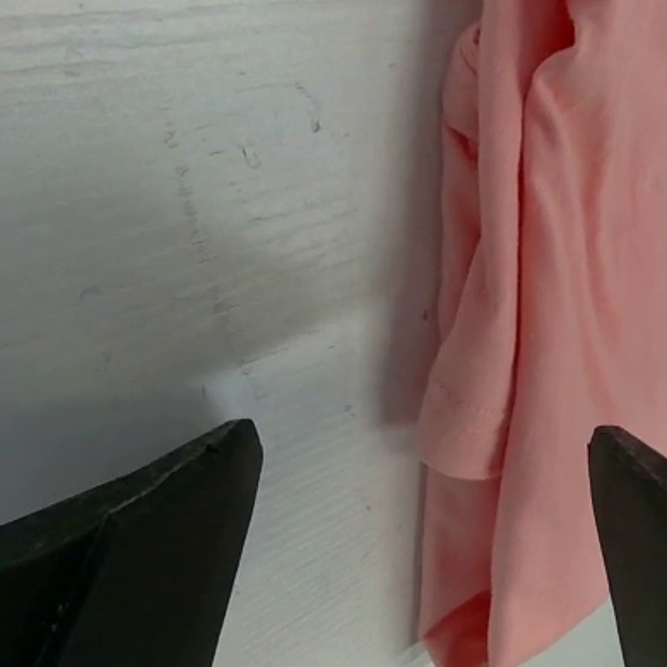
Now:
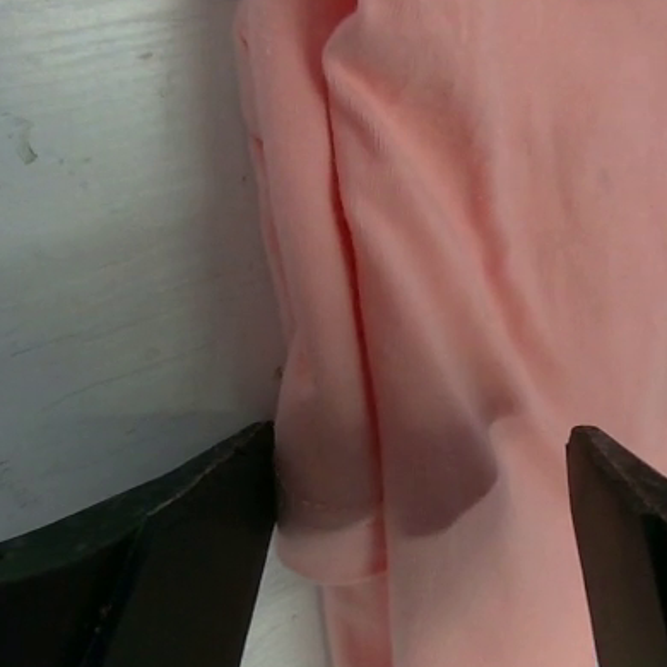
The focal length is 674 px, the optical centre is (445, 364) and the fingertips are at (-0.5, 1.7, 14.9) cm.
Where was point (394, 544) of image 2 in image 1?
[511, 443]
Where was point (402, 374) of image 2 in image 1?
[543, 308]
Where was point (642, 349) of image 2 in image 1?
[659, 319]
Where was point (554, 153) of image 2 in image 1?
[632, 160]
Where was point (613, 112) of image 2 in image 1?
[663, 135]
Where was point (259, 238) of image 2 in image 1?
[432, 207]
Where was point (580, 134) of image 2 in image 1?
[647, 148]
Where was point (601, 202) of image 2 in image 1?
[653, 200]
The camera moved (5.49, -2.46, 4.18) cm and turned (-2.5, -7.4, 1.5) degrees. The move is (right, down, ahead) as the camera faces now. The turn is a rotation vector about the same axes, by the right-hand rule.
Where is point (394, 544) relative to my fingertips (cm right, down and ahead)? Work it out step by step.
Same point in image 1: (511, 443)
Lens distortion: small
Corrected for the turn = (511, 443) rotated by (2.5, 7.4, -1.5) degrees = (602, 412)
Disparity in x = 602 - 394 = 208 px
Pixels from centre = 602 - 445 = 157 px
Depth = (focal length × move right - pixels from centre × move ahead) / disparity = (674 × 5.49 - 157 × 4.18) / 208 = (3700.26 - 656.26) / 208 = 3044 / 208 = 14.6 cm
Right of the camera = (x - centre x) × depth / focal length = (394 - 445) × 14.6 / 674 = -1.1 cm
Down from the camera = (y - centre y) × depth / focal length = (544 - 364) × 14.6 / 674 = 3.9 cm
Offset = (right, down, depth) - fingertips = (-1.1, 3.9, 14.6) - (-0.5, 1.7, 14.9) = (-0.6, 2.2, -0.3) cm
If I closed now, would that point be between the fingertips? maybe
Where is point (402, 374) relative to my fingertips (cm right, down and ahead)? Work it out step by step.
Same point in image 1: (543, 308)
Lens distortion: small
Corrected for the turn = (543, 308) rotated by (2.5, 7.4, -1.5) degrees = (633, 272)
Disparity in x = 633 - 402 = 231 px
Pixels from centre = 633 - 445 = 188 px
Depth = (focal length × move right - pixels from centre × move ahead) / disparity = (674 × 5.49 - 188 × 4.18) / 231 = (3700.26 - 785.84) / 231 = 2914.42 / 231 = 12.6 cm
Right of the camera = (x - centre x) × depth / focal length = (402 - 445) × 12.6 / 674 = -0.8 cm
Down from the camera = (y - centre y) × depth / focal length = (374 - 364) × 12.6 / 674 = 0.2 cm
Offset = (right, down, depth) - fingertips = (-0.8, 0.2, 12.6) - (-0.5, 1.7, 14.9) = (-0.3, -1.5, -2.3) cm
If I closed now, would that point be between the fingertips? no
